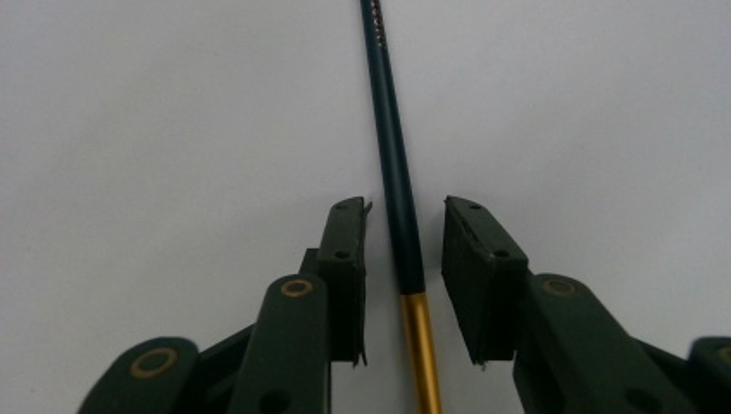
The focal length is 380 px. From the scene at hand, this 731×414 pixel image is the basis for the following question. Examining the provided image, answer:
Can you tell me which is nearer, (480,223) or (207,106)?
(480,223)

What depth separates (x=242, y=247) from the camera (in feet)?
0.367

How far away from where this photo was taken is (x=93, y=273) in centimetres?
11.1

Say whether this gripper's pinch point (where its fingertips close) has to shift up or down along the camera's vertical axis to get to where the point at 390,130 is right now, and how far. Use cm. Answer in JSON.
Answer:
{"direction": "up", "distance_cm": 3.0}

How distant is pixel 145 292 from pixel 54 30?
87 millimetres

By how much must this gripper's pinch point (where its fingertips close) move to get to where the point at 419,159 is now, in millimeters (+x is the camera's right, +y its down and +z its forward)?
(7, -22, 0)

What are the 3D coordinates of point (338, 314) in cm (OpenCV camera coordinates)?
(-0.5, 2.1, 7.3)

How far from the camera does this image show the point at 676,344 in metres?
0.110

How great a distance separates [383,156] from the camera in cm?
11.1

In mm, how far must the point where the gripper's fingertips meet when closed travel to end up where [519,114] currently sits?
52

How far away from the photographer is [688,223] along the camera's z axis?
112 mm

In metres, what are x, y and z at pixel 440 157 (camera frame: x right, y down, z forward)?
(0.023, -0.015, 0.114)

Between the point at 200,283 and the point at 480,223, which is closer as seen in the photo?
the point at 480,223

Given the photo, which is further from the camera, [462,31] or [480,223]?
[462,31]

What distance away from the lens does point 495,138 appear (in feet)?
0.374

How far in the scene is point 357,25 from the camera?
0.382 ft

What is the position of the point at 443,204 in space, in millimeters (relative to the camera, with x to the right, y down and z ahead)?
(23, -1, 112)

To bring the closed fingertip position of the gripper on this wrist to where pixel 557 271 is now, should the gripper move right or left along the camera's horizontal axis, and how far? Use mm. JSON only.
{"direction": "right", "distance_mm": 48}

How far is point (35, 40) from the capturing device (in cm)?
11.6

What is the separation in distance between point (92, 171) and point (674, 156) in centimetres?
17.8

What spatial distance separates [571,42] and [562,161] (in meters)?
0.038

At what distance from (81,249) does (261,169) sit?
0.059 m

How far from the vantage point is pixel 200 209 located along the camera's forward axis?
0.113 m

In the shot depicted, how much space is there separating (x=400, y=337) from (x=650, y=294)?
0.076 meters

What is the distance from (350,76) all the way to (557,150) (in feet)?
0.221
